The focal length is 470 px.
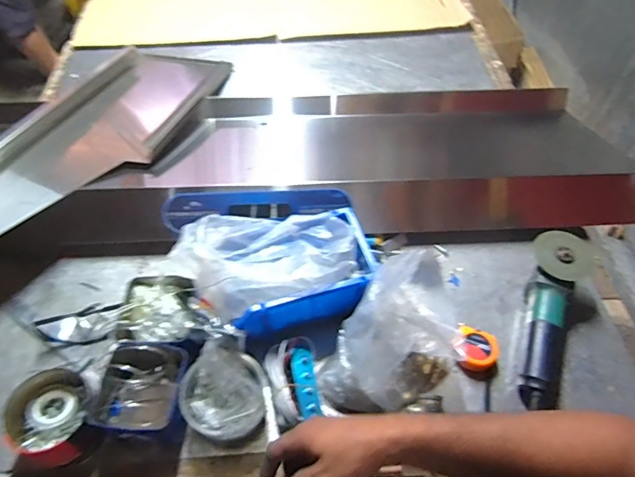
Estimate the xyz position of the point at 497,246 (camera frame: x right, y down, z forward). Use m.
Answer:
(0.355, 0.015, 0.918)

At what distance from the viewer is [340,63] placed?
4.277 feet

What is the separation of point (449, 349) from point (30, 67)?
92.78 inches

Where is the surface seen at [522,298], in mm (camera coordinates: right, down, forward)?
(373, 108, 846)

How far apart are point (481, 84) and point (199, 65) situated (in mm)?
731

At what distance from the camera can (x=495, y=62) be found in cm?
128.4

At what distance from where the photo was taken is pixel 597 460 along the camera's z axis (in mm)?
393

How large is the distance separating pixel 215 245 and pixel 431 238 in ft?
1.41

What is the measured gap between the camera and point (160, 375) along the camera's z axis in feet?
2.22

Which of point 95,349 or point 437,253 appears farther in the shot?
point 437,253

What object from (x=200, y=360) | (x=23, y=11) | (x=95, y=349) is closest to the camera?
(x=200, y=360)

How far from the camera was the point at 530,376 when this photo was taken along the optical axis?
706 millimetres

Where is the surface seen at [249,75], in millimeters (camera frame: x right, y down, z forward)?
(-182, -431, 1235)

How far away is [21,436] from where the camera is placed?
2.084ft

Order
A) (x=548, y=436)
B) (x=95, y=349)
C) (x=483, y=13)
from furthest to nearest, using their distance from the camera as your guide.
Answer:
1. (x=483, y=13)
2. (x=95, y=349)
3. (x=548, y=436)

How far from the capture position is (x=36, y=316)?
0.78 meters

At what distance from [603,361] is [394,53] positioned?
940mm

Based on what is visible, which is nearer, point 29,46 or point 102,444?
point 102,444

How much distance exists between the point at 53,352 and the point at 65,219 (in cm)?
23.8

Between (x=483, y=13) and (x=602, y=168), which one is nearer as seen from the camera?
(x=602, y=168)

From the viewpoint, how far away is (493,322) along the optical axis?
0.82 metres

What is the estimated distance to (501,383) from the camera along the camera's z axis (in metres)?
0.76

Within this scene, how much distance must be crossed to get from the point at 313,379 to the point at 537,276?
1.382 feet
